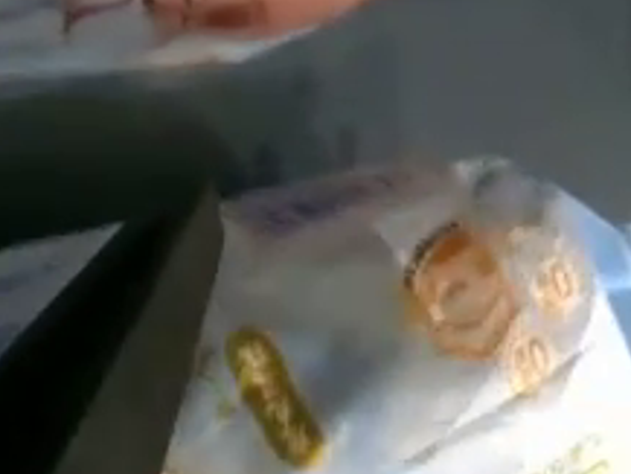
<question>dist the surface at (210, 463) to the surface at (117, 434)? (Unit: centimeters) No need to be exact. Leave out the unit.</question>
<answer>3</answer>
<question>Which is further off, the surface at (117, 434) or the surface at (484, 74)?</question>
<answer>surface at (484, 74)</answer>
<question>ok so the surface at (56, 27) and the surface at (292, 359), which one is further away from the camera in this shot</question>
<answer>surface at (56, 27)</answer>
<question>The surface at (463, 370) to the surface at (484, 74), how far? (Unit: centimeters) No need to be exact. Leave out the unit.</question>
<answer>15</answer>
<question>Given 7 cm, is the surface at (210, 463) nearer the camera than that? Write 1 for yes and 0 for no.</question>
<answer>0</answer>
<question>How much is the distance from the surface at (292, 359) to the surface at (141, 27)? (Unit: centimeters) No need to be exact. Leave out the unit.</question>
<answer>8</answer>
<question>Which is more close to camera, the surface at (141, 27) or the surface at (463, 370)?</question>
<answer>surface at (463, 370)</answer>
